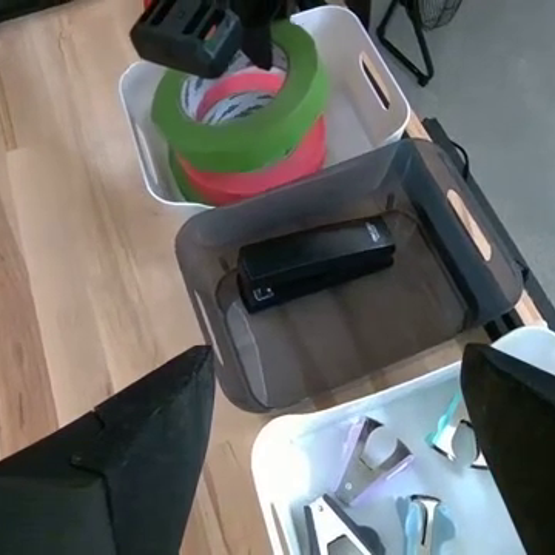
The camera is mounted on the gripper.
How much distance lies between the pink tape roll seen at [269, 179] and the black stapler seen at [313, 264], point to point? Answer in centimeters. 7.1
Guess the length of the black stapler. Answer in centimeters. 11.7
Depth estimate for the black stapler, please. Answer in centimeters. 35.6
